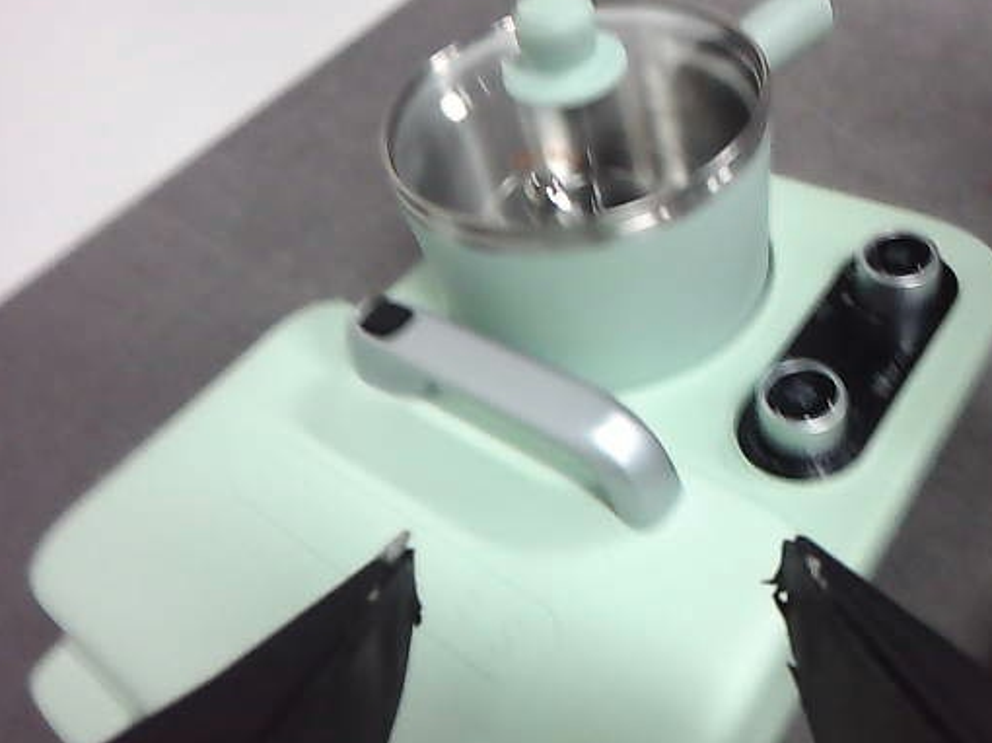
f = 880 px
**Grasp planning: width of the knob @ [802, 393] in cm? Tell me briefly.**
Something like 3.2 cm.

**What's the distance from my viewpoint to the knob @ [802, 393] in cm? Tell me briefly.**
32.8 cm, roughly.

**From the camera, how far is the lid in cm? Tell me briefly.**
Somewhere near 34.6 cm.

